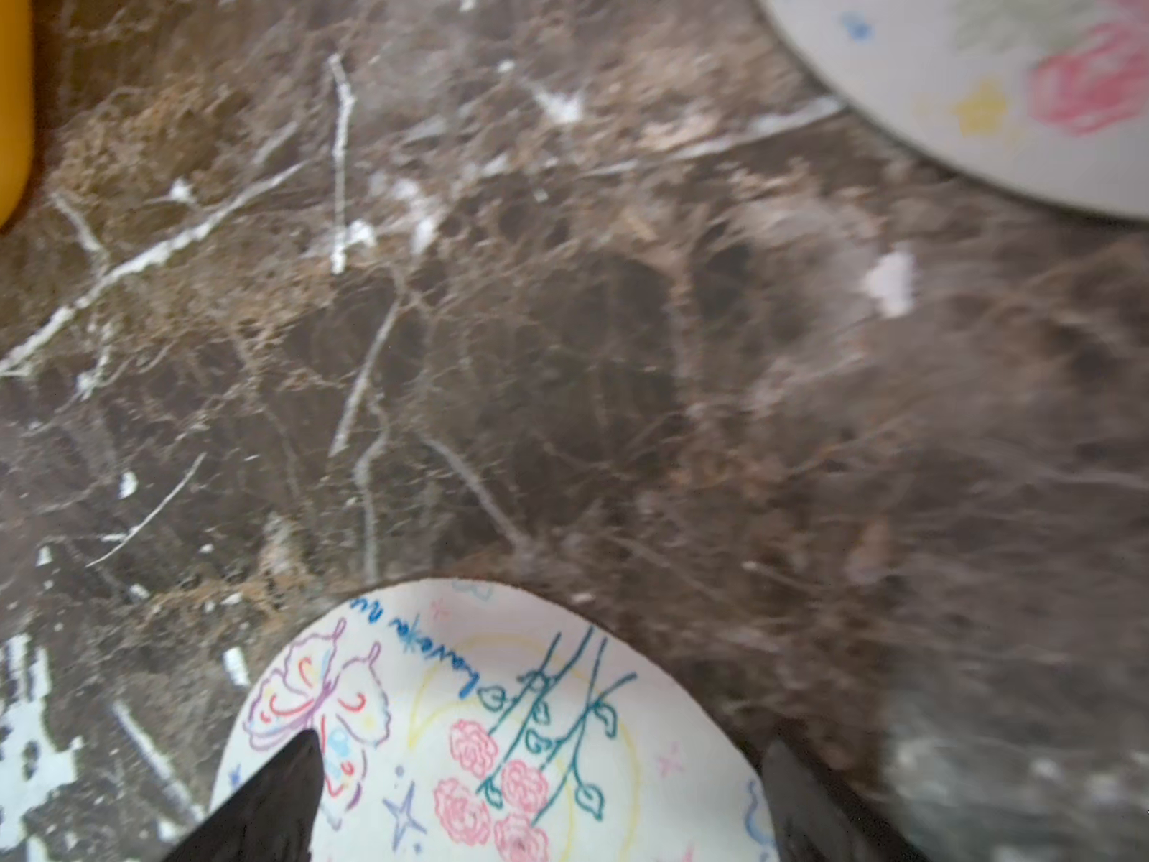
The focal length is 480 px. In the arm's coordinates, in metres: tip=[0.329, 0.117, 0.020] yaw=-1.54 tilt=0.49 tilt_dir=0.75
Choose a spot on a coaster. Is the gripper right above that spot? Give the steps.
Coaster: at (517, 743)
Spot straight below the gripper: (582, 666)
Gap right in the image ≈ -0.015 m
Gap up in the image ≈ -0.020 m
Image right, in the arm's axes = (cos(yaw), sin(yaw)) = (cos(-1.54), sin(-1.54)) = (0.031, -1.000)
Image up, in the arm's axes = (-sin(yaw), cos(yaw)) = (1.000, 0.031)
Move = gap right × image right + gap up × image up = -0.015 × (0.031, -1.000) + (-0.020) × (1.000, 0.031) = (-0.020, 0.014) m
Goal = tip + move = (0.329, 0.117) + (-0.020, 0.014) = (0.309, 0.131) m
Length of the move = √((-0.020)² + 0.014²) = 0.024 m
Lined up (within 0.02 m)? 0.024 ≥ 0.02, so no
